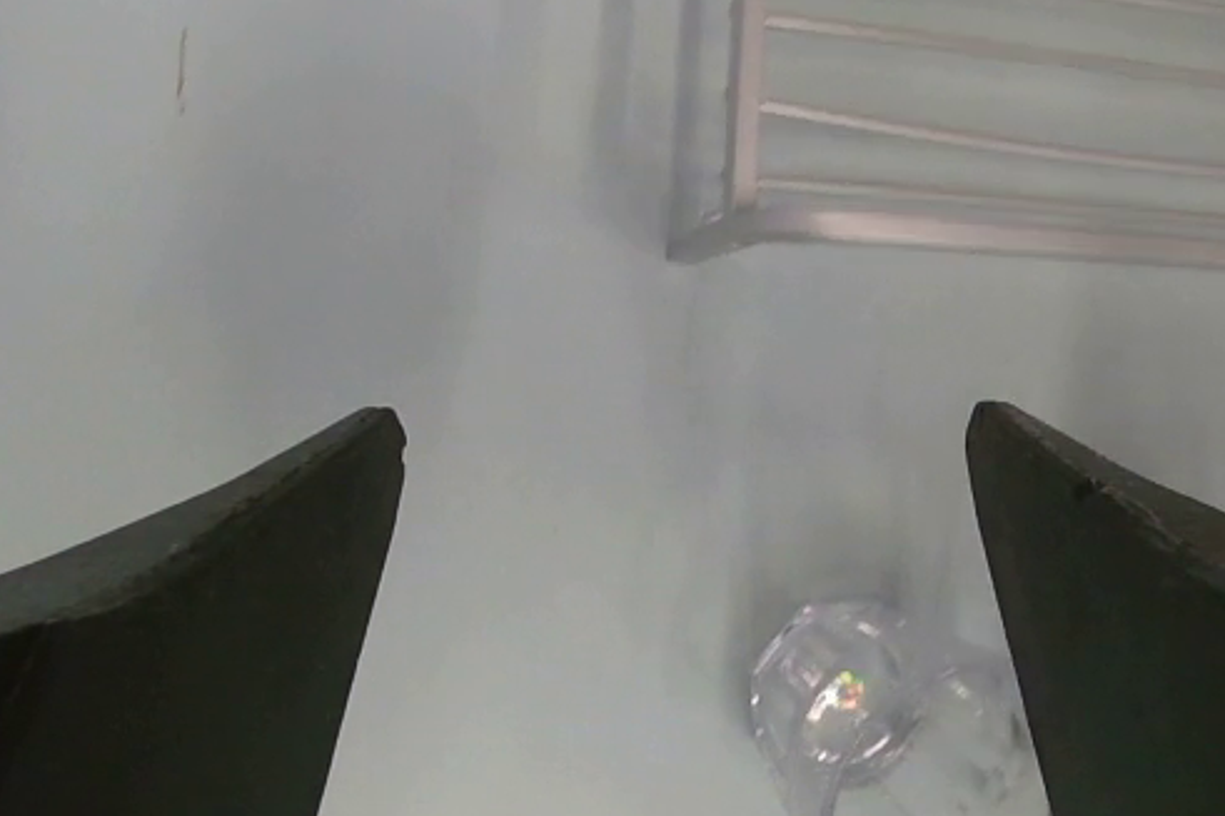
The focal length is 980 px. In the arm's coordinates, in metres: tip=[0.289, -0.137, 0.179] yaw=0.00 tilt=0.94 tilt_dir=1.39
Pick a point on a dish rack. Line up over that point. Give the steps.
Dish rack: pixel (1176, 43)
Spot straight below the gripper: (564, 387)
Error right in the image ≈ 0.232 m
Error up in the image ≈ 0.128 m
Image right, in the arm's axes = (cos(yaw), sin(yaw)) = (cos(0.00), sin(0.00)) = (1.000, 0.000)
Image up, in the arm's axes = (-sin(yaw), cos(yaw)) = (0.000, 1.000)
Move = error right * image right + error up * image up = 0.232 * (1.000, 0.000) + 0.128 * (0.000, 1.000) = (0.232, 0.128) m
Target = tip + move = (0.289, -0.137) + (0.232, 0.128) = (0.521, -0.009) m
Distance to move = sqrt(0.232^2 + 0.128^2) = 0.265 m
Already lined up (within 0.02 m)? 0.265 >= 0.02, so no
